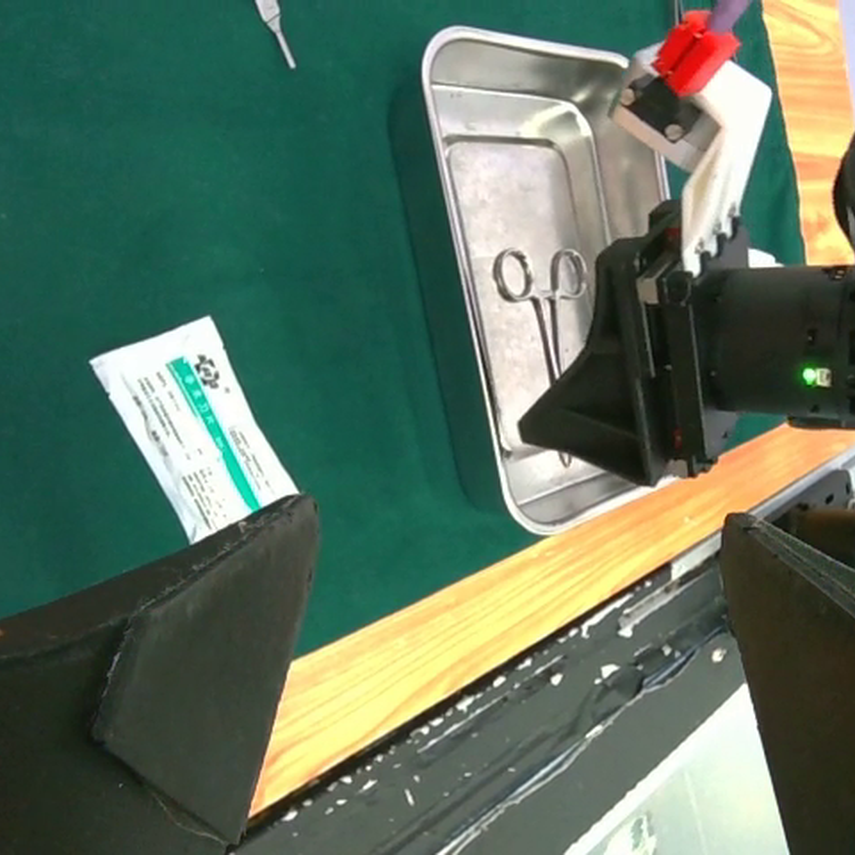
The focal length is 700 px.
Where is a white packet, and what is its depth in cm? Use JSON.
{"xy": [177, 396], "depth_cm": 26.8}
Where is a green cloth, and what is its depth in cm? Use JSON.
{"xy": [145, 179], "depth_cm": 26.5}
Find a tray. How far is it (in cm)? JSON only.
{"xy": [540, 179], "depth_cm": 39.6}
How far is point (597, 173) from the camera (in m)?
0.423
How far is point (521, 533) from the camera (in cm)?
37.8
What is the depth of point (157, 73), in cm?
26.8
